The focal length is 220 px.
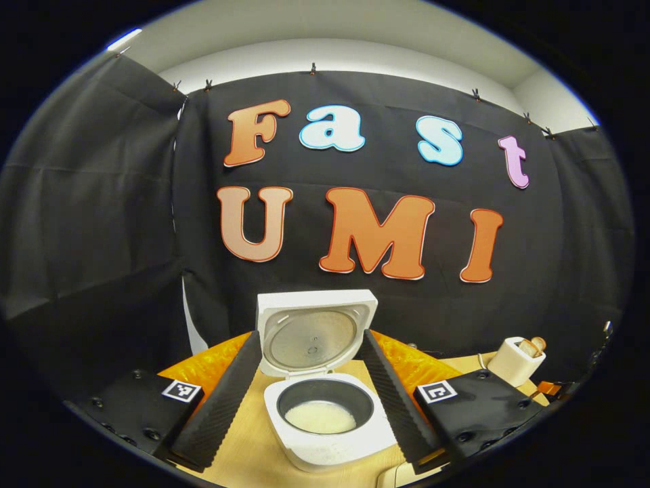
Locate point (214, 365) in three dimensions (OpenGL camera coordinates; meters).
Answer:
(-0.059, -0.076, -0.089)

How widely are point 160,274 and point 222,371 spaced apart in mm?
844

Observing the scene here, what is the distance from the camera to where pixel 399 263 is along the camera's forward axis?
69.4 cm

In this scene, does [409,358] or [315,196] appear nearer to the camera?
[409,358]

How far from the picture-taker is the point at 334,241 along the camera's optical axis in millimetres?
710

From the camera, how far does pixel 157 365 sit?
22.19 inches

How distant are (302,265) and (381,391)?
0.671 m

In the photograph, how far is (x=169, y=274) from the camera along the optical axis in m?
0.736

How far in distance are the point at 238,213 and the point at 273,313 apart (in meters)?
0.570

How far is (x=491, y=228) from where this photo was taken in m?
0.647

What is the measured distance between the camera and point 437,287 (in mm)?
691

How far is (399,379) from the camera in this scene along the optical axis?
0.272 feet

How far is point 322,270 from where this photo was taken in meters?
0.737

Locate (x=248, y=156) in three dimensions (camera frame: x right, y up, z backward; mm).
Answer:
(-285, 383, -728)

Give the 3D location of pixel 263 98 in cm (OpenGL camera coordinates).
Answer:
(-24.8, 70.7, -69.9)

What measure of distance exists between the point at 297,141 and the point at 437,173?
0.517 m

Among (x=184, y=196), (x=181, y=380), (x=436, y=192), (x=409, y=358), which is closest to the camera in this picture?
(x=181, y=380)

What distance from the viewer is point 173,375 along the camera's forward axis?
0.069 metres

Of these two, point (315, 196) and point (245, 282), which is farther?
point (245, 282)

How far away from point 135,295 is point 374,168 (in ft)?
3.237

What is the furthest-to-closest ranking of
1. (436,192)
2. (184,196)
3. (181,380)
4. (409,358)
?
(184,196)
(436,192)
(409,358)
(181,380)

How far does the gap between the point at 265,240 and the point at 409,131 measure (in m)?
0.708

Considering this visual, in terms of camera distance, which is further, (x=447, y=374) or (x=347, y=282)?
(x=347, y=282)
